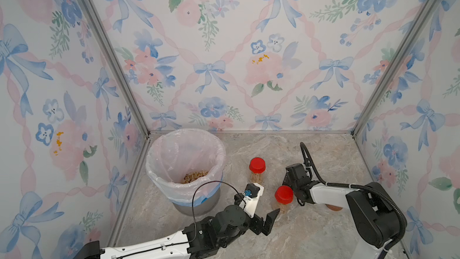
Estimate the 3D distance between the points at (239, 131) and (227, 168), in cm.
25.9
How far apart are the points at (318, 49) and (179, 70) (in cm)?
60.6
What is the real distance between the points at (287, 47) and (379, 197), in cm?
68.5
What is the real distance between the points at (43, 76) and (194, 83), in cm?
56.3
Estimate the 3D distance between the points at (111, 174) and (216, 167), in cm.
51.6
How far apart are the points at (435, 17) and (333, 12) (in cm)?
34.1
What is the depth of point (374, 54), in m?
0.93
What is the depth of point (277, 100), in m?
1.11
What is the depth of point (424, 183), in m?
0.81
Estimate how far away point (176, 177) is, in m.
0.94
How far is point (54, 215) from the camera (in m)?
0.64
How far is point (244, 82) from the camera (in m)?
1.04
